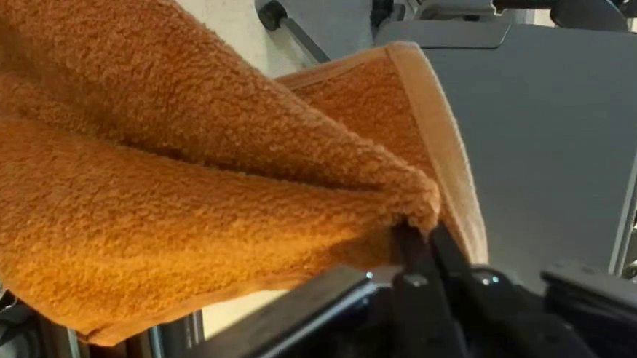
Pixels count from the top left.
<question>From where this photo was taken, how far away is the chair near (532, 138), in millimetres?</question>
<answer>Approx. 854 mm</answer>
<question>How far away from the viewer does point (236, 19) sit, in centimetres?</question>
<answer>Approx. 150.6 cm</answer>
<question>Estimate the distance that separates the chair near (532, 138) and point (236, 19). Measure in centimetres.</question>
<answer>Approx. 94.3 cm</answer>
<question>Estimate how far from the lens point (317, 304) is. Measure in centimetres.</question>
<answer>Approx. 11.1 cm</answer>
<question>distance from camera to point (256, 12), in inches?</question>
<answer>Approx. 60.2 in</answer>
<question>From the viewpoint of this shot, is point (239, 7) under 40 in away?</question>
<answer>No</answer>
